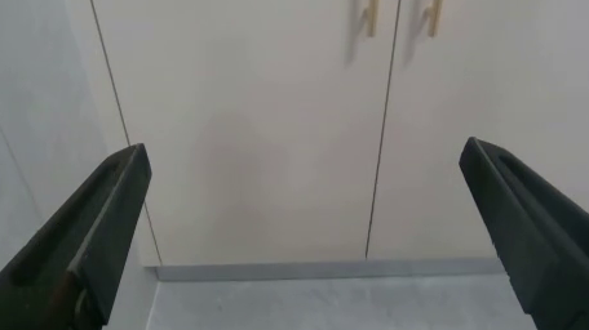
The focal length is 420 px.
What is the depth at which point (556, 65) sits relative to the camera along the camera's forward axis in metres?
0.611

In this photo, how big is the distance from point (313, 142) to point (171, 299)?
46.2cm

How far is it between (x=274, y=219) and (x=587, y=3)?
1.802 ft

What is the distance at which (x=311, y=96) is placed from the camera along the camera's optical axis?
607 mm

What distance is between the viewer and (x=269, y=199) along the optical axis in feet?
2.316

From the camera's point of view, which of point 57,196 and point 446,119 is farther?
point 446,119

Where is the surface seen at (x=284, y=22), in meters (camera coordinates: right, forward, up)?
(-0.014, 0.546, 0.186)

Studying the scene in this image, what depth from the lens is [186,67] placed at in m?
0.570

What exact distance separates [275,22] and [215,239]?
397 millimetres

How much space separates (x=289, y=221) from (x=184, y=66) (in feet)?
1.056

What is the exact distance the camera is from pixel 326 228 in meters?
0.754

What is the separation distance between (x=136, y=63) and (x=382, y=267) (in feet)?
2.022

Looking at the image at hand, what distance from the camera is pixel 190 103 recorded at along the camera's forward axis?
1.970 feet

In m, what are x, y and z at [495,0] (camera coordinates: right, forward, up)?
(0.259, 0.553, 0.213)

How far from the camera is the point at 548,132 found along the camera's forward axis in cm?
67.6

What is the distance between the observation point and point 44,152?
1.568 ft

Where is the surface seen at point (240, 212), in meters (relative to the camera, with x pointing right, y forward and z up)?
(-0.095, 0.717, -0.081)

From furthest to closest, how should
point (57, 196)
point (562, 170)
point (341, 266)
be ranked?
point (341, 266) > point (562, 170) > point (57, 196)

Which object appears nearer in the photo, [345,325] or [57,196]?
[57,196]

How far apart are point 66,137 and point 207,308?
0.463m

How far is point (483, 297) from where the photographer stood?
861 millimetres

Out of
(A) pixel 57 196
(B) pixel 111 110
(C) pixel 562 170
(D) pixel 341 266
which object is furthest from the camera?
(D) pixel 341 266

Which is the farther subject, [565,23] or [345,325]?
[345,325]
